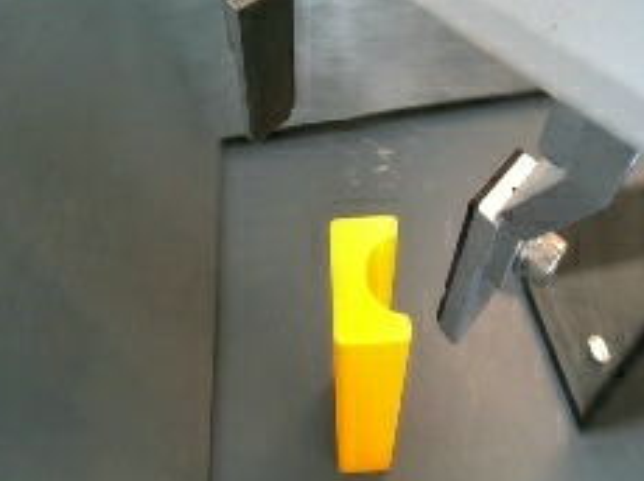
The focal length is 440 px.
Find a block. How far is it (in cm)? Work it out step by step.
Position in the image: (371, 342)
Endpoints: (333, 345), (409, 342)
Apparent size = sqrt((409 - 333)**2 + (345 - 342)**2) = 76 px
Real size ~ 2.8 cm
Depth = focal length * real size / apparent size = 440 * 2.8 / 76 = 16.2 cm
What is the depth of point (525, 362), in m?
0.268
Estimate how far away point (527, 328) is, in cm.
27.9
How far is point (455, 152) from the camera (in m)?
0.359
